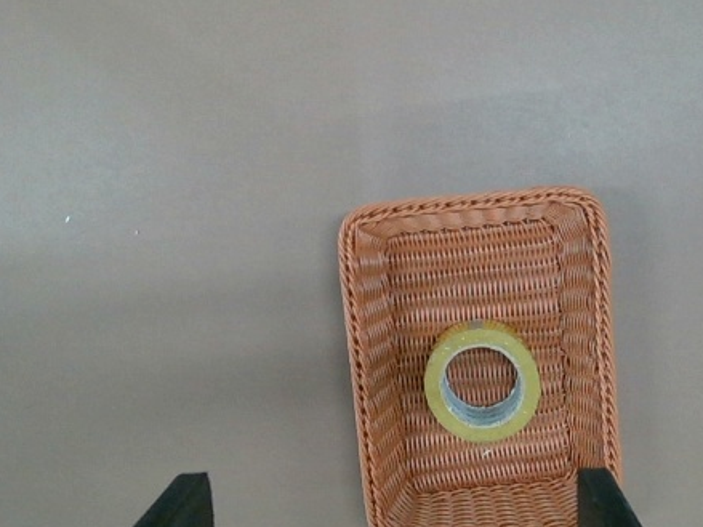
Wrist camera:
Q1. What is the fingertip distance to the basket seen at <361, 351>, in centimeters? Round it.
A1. It's 43 cm.

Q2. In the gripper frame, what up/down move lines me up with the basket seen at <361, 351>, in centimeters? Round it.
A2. The gripper should go 8 cm down.

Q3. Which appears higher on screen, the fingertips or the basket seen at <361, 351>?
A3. The basket seen at <361, 351> is higher in the photo.

